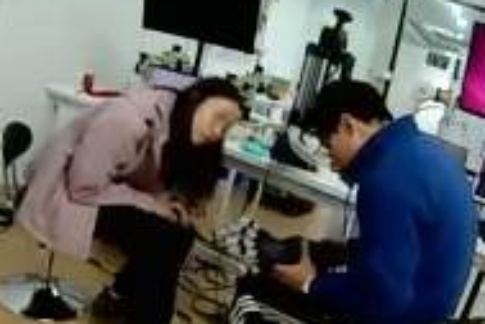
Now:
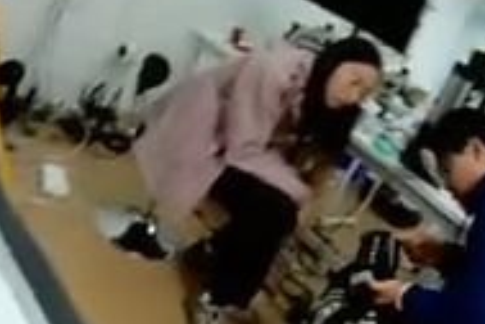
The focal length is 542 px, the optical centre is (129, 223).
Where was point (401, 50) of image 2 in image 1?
[250, 49]
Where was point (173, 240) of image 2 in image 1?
[78, 296]
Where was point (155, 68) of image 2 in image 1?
[17, 135]
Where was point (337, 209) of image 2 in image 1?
[228, 219]
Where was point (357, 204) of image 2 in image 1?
[247, 206]
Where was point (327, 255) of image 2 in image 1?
[229, 265]
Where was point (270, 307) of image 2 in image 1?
out of view
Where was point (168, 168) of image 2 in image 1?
[55, 228]
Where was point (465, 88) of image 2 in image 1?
[323, 66]
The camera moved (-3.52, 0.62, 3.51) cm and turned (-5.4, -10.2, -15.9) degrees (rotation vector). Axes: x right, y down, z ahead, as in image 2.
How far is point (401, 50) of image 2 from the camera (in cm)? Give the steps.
Same point in image 1: (250, 49)
Lens distortion: too large to triangulate
Depth by eye: about 211.8 cm
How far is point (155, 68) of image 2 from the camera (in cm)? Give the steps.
Same point in image 1: (17, 135)
Lens distortion: small
With the camera's turn undone = (17, 135) rotated by (5.4, 10.2, 15.9) degrees = (148, 70)
Shift in x = 148 - 155 = -7 px, too small to triangulate
Depth by eye: about 190.1 cm
